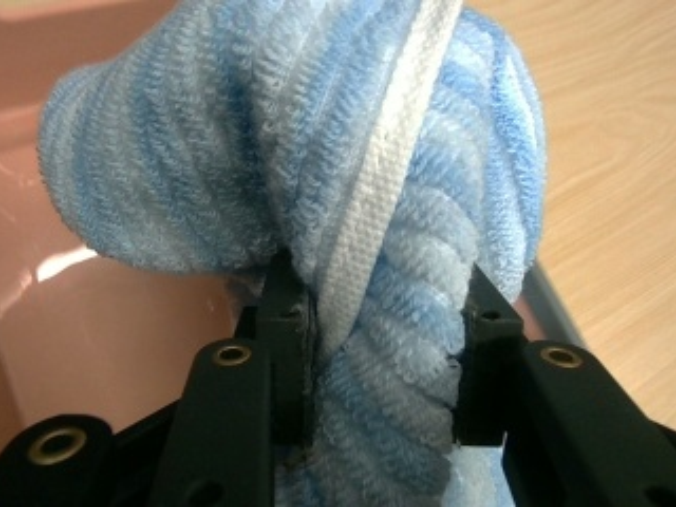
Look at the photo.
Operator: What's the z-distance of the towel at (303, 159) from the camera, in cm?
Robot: 8.0 cm
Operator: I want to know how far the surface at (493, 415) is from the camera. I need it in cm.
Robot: 7.7 cm
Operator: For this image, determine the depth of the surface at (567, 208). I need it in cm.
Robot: 28.8 cm
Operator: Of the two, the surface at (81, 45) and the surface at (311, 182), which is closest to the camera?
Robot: the surface at (311, 182)
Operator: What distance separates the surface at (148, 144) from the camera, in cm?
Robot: 9.2 cm
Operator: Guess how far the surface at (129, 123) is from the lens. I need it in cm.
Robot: 9.3 cm
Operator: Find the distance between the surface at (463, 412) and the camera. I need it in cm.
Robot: 7.6 cm
